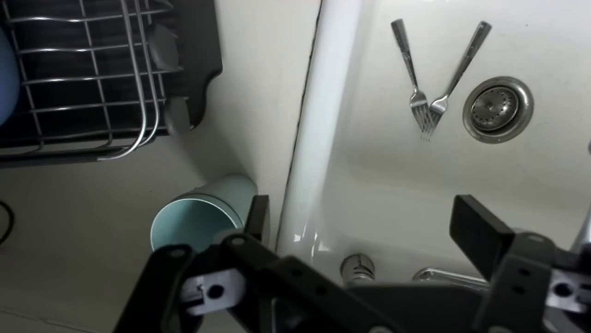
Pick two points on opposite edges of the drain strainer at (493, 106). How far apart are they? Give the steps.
Actual size ≈ 7.0 cm
Edge pixels: (485, 91), (504, 125)
Size in pixels = √((504 - 485)² + (125 - 91)²) = 39 px
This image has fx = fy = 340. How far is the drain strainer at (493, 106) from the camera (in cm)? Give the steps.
Depth = focal length × actual size / size in pixels = 340 × 7.0 / 39 = 61.0 cm
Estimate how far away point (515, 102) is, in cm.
57.6
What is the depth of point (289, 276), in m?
0.09
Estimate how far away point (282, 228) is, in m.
0.45
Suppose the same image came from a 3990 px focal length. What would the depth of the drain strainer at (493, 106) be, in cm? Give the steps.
Depth = focal length × actual size / size in pixels = 3990 × 7.0 / 39 = 716.2 cm
